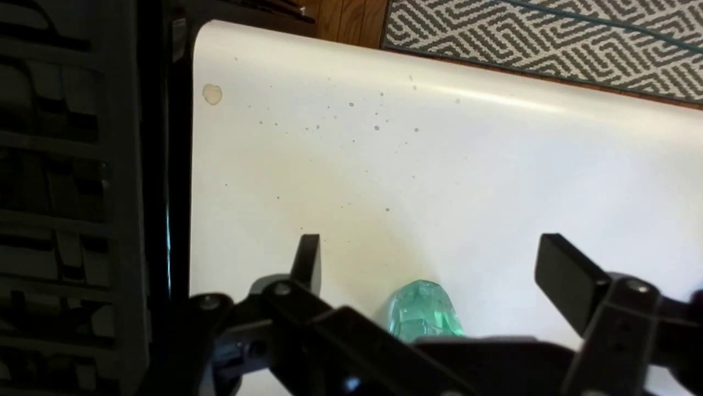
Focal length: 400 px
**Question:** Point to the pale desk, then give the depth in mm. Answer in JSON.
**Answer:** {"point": [329, 159], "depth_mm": 269}

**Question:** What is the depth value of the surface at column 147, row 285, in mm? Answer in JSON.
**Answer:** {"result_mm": 292}

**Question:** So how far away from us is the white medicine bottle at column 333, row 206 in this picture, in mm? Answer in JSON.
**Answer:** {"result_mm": null}

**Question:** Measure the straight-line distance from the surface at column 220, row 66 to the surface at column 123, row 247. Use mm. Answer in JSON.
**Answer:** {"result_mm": 135}

